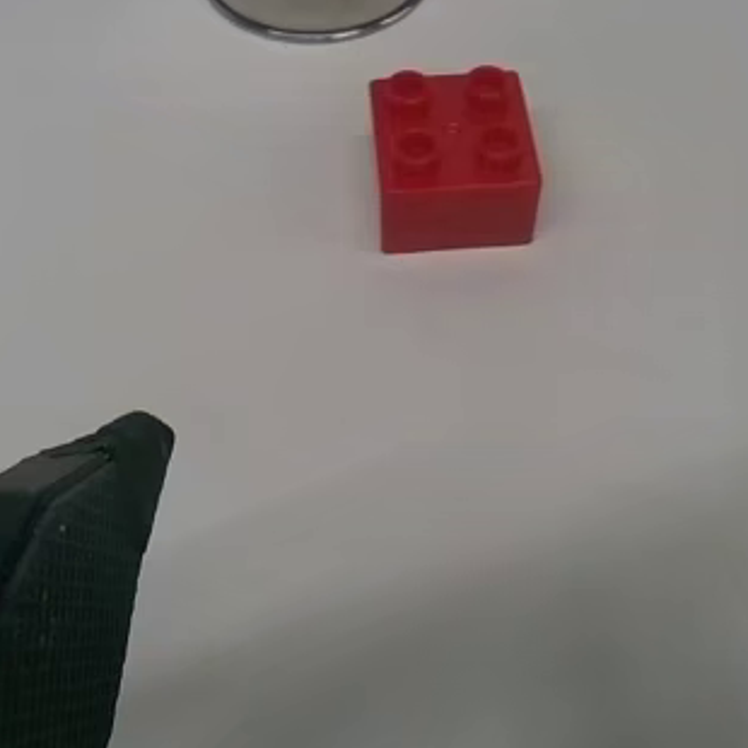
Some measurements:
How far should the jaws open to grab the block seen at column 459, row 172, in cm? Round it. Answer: 3 centimeters
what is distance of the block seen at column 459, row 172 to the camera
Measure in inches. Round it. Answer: 7 inches
